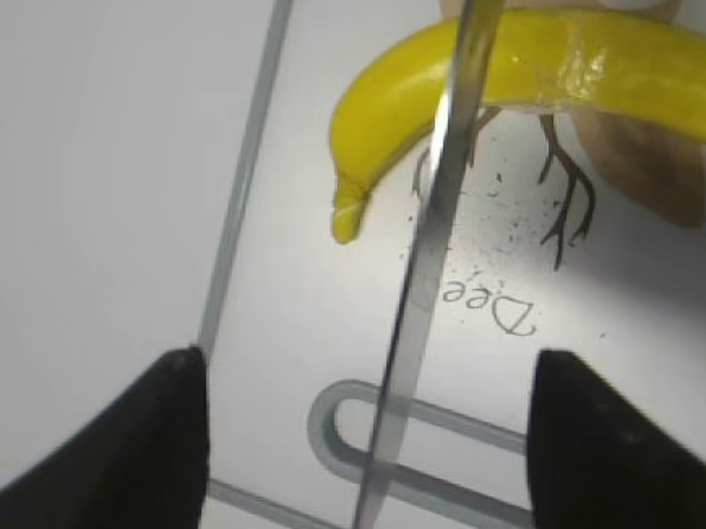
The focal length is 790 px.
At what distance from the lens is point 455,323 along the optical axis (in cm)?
31.4

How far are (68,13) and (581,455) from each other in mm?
320

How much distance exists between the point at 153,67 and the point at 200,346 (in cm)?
12.3

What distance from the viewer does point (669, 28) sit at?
10.21 inches

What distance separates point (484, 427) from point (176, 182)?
0.165m

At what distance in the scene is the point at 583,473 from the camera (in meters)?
0.112

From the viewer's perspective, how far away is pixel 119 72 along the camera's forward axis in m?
0.348

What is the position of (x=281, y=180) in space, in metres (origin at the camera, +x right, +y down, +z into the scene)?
(-0.030, -0.035, 0.328)

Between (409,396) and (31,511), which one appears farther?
(409,396)

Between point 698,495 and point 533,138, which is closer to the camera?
point 698,495

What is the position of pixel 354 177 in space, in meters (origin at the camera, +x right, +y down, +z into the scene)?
(0.001, -0.033, 0.298)

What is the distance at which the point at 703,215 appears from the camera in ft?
0.933

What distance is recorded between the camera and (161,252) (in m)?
0.352

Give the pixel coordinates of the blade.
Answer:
(437, 192)

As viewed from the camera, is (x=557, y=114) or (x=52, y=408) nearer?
(x=557, y=114)

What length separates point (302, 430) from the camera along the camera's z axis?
33.9 cm

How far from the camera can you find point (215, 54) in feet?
1.094
